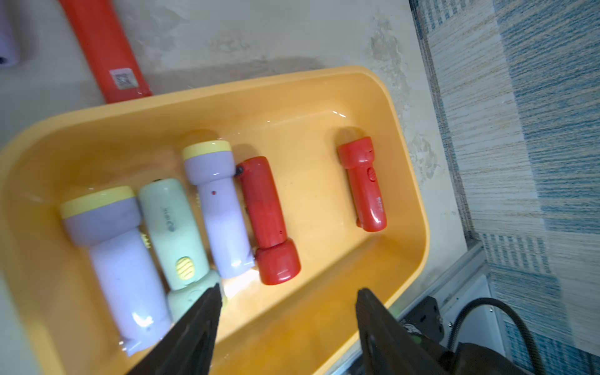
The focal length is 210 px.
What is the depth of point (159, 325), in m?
0.167
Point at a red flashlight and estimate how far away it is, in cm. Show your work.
Pixel: (278, 261)
Edges: (247, 159), (283, 281)
Size in the image = √((283 − 247)² + (281 − 159)²) = 127 px
Physical size ≈ 11.9 cm
Depth = focal length × physical size ÷ size in the image = 210 × 11.9 ÷ 127 = 19.7 cm
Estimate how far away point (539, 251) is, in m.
0.400
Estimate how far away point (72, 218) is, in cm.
14.6
